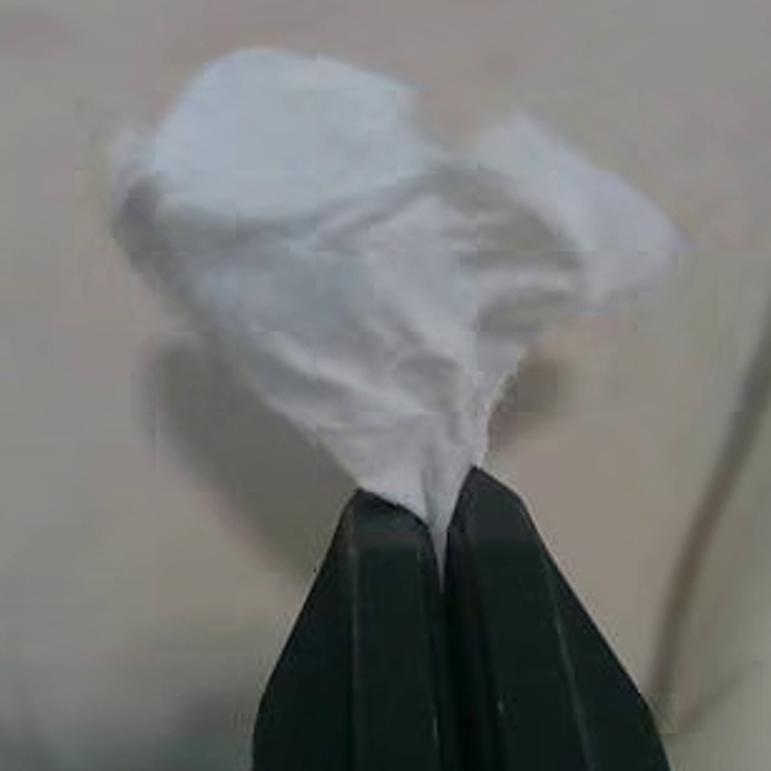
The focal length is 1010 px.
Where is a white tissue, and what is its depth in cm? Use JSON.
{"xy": [375, 272], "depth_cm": 10.0}
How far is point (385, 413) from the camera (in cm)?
9.9
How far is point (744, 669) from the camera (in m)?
0.120
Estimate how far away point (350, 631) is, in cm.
7.7
